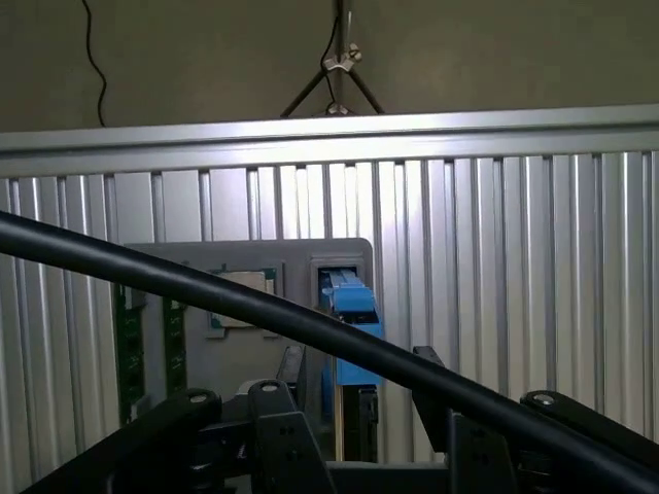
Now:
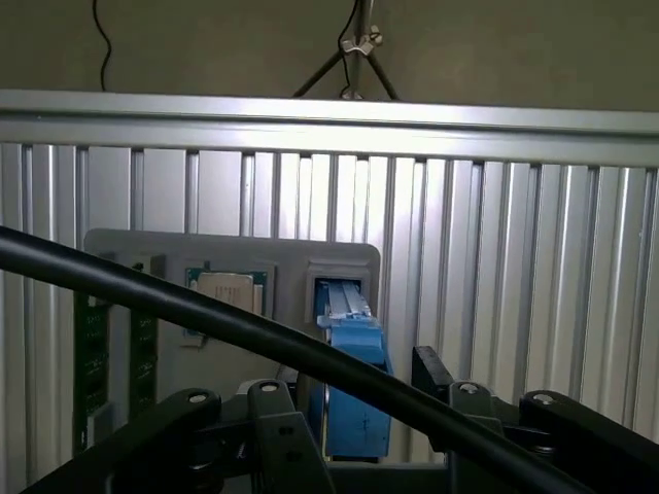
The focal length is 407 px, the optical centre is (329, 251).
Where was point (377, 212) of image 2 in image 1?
[366, 210]
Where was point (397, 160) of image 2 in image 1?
[380, 164]
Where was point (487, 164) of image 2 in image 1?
[458, 161]
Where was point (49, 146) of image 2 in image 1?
[80, 176]
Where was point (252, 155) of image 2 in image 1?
[255, 170]
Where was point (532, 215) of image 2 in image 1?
[500, 202]
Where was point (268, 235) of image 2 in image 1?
[274, 237]
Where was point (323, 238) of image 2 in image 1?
[322, 236]
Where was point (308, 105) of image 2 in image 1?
[299, 123]
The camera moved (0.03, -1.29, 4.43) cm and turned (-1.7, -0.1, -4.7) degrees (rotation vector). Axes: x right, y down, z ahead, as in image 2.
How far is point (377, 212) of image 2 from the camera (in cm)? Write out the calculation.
Match in image 1: (366, 210)
Lens distortion: small
Corrected for the turn = (366, 210) rotated by (1.7, 0.1, 4.7) degrees = (371, 201)
Shift in y = 201 - 212 = -11 px
Pixels from centre = 201 - 251 = -50 px
Depth = (focal length · move down - pixels from centre · move ahead) / shift = (407 · (-1.29) - (-50) · 4.43) / (-11) = (-525.03 - (-221.5)) / (-11) = -303.53 / (-11) = 27.6 cm
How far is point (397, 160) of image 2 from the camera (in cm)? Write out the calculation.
Match in image 1: (380, 164)
Lens distortion: small
Corrected for the turn = (380, 164) rotated by (1.7, 0.1, 4.7) degrees = (389, 156)
Shift in x = 389 - 397 = -8 px, too small to triangulate
Depth by eye ≈ 28.3 cm
